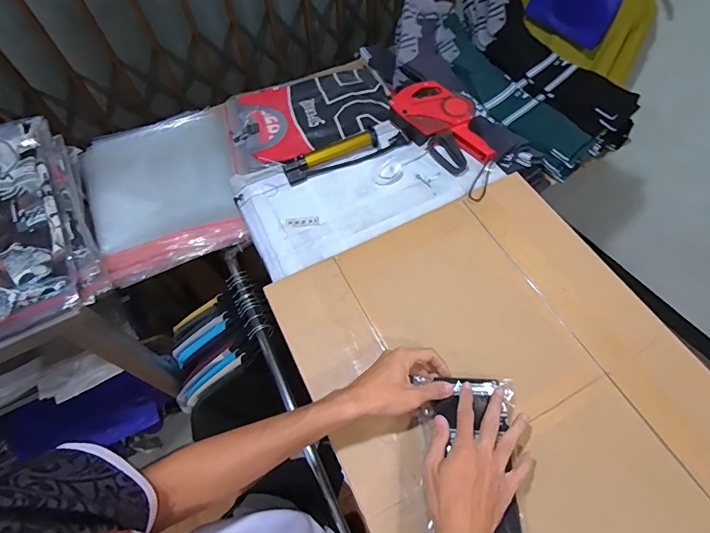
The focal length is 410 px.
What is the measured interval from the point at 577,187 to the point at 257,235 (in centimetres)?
138.9

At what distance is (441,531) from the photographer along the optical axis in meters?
0.420

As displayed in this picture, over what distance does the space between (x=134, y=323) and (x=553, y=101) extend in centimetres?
121.7

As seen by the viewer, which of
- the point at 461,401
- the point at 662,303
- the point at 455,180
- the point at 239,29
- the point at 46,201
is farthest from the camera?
the point at 239,29

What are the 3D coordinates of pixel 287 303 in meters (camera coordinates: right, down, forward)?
(-0.106, 0.059, 0.644)

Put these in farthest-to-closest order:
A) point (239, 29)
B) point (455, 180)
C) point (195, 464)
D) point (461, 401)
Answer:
point (239, 29)
point (455, 180)
point (461, 401)
point (195, 464)

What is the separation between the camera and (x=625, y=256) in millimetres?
1545

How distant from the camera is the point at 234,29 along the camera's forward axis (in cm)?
165.3

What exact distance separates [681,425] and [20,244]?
101.9 cm

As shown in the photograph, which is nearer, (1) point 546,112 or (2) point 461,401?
(2) point 461,401

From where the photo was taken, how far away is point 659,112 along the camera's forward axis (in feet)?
4.443

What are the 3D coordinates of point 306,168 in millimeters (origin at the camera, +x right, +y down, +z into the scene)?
(-93, -186, 773)

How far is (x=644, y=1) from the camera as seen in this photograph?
108.5cm

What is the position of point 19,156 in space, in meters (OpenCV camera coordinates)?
(-0.548, -0.180, 0.667)

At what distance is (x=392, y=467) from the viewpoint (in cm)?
52.9

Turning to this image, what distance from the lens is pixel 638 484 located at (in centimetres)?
52.5

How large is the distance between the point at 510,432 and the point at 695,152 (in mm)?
1350

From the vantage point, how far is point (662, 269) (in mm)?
1462

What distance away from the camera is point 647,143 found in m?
1.411

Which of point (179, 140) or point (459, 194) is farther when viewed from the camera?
point (179, 140)

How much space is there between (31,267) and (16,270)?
0.062 feet

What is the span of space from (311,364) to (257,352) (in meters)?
0.289

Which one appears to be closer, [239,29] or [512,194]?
[512,194]
